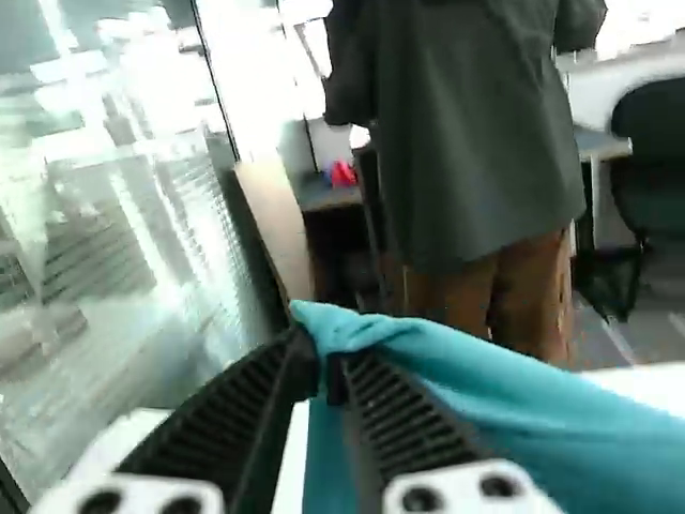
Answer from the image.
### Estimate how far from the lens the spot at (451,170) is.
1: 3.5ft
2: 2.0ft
1: 3.5ft

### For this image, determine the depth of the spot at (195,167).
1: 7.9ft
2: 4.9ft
2: 4.9ft

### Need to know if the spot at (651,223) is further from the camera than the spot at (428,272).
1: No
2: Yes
2: Yes

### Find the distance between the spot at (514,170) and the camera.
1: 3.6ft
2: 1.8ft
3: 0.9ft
1: 3.6ft

